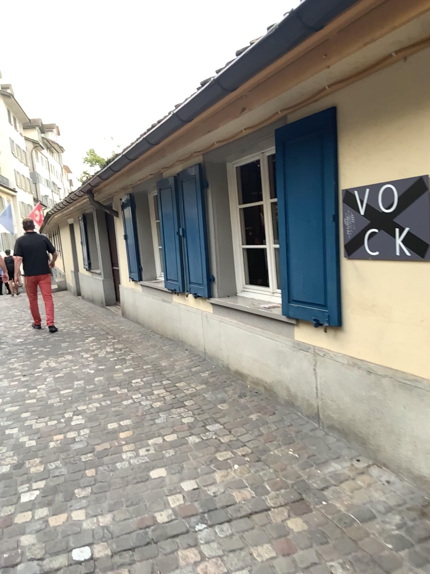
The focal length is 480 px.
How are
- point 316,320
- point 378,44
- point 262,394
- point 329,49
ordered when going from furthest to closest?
1. point 262,394
2. point 316,320
3. point 329,49
4. point 378,44

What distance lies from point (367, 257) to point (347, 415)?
37.6 inches

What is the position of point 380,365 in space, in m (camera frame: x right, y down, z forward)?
(0.87, 0.42, 2.52)

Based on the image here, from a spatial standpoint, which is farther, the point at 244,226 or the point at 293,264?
the point at 244,226

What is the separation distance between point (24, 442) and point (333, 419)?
6.80ft

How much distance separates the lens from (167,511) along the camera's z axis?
236 centimetres

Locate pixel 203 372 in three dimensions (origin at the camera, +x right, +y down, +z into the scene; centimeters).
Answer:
(-11, 81, 446)

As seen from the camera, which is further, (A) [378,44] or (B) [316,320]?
(B) [316,320]

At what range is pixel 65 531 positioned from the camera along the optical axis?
7.43 ft

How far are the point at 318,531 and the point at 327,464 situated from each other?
1.82 ft

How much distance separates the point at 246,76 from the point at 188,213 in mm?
2228

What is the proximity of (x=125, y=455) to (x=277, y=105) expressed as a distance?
2.33m

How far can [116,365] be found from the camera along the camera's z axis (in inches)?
196

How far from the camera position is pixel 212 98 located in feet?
10.0

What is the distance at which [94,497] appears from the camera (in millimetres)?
2529

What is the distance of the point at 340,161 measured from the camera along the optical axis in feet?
8.77

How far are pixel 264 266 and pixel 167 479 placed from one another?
2.39 m

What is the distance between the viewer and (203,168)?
442 cm

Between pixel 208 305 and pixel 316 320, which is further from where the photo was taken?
pixel 208 305

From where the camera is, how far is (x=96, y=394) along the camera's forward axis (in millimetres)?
4105

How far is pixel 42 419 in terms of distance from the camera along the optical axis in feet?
11.9

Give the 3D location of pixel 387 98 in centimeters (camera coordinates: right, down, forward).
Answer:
(82, -89, 230)

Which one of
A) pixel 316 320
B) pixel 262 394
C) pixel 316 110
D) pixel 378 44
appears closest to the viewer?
pixel 378 44
